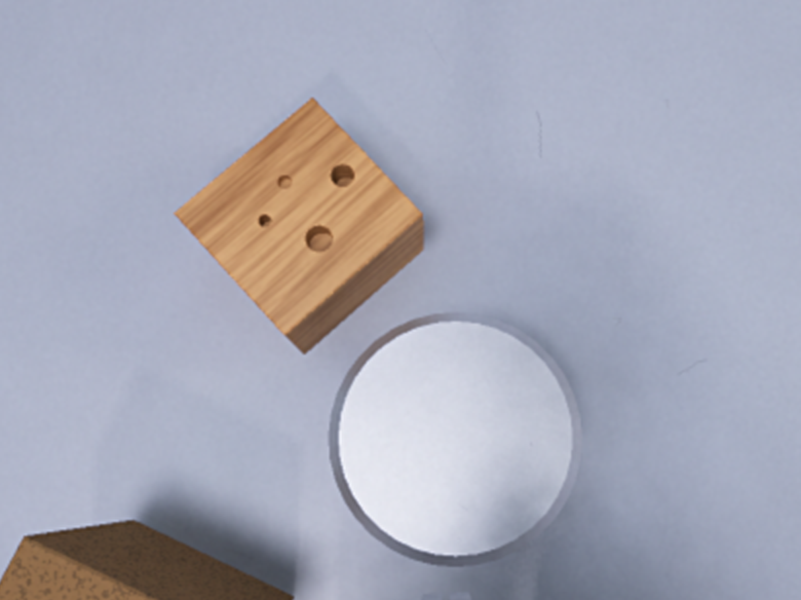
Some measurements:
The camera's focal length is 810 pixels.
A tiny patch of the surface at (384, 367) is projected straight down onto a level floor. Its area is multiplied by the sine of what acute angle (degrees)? about 90 degrees
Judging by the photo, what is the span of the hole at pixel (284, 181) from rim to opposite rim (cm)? about 0.5 cm
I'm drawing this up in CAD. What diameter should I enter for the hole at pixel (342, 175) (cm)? about 0.8 cm
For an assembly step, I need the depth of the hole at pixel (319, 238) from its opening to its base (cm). about 0.9 cm
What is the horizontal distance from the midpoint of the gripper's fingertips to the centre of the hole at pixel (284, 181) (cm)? about 13.1 cm
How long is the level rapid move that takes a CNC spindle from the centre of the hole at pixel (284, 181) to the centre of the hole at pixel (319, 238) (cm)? about 2.3 cm
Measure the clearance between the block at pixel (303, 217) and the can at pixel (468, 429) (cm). about 1.9 cm
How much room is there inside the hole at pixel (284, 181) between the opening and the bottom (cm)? about 0.4 cm
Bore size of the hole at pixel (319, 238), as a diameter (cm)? about 0.9 cm
